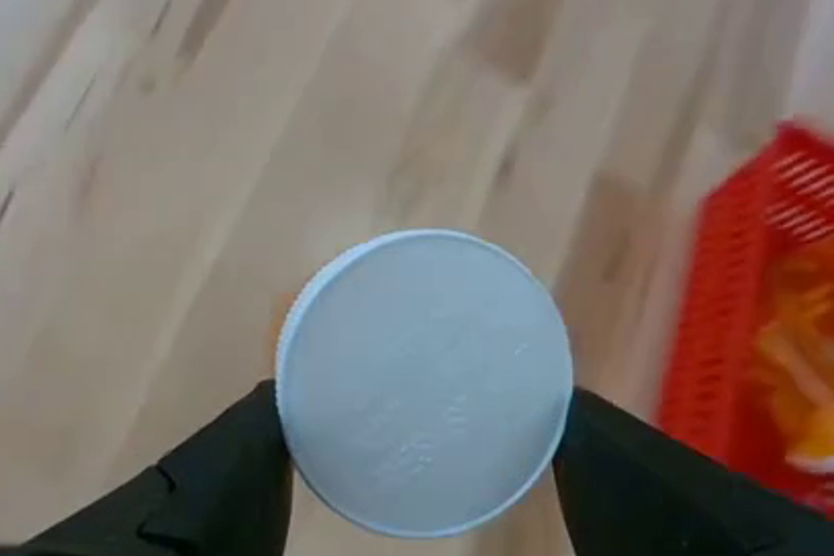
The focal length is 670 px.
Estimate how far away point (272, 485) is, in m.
0.088
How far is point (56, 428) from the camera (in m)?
0.233
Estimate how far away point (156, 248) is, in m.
0.252
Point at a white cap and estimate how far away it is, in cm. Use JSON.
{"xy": [424, 358], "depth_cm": 9.7}
